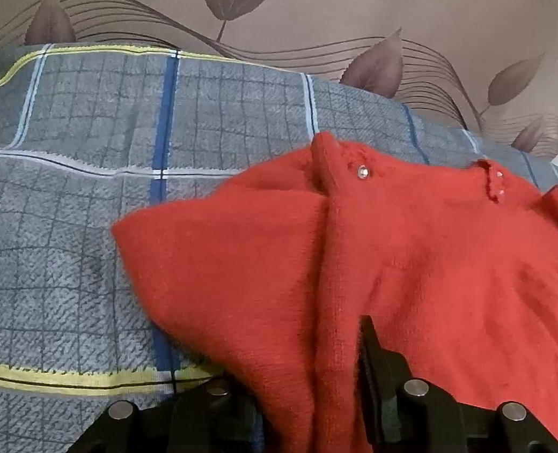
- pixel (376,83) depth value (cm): 28
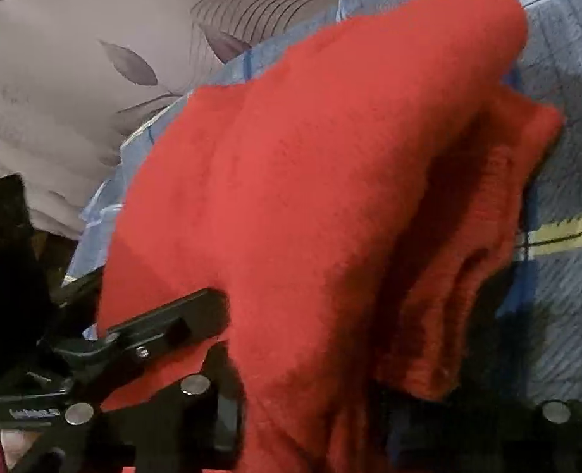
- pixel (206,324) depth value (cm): 15
